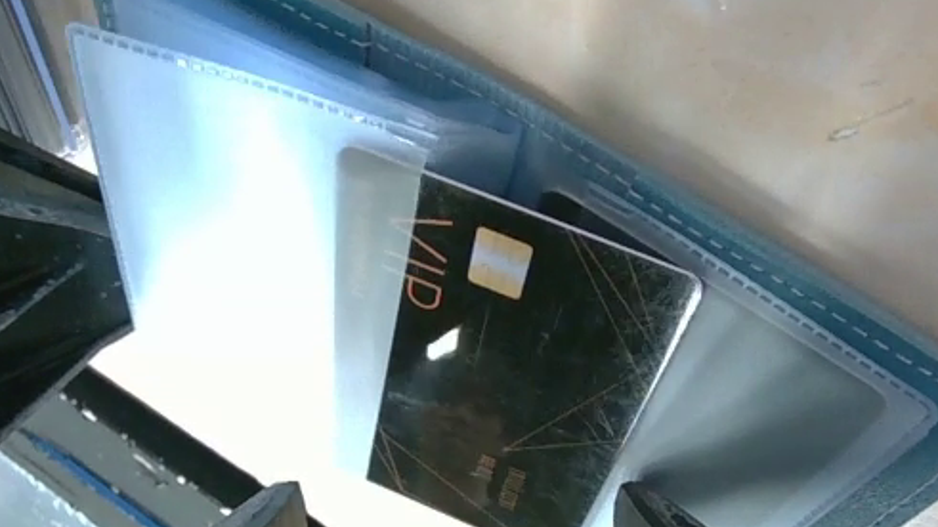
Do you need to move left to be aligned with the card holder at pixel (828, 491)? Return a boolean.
false
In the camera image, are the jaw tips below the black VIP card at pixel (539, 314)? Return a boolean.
true
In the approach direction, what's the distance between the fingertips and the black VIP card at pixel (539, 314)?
0.7 cm
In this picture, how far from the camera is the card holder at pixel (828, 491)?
12.6 cm
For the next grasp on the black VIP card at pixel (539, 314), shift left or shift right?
right
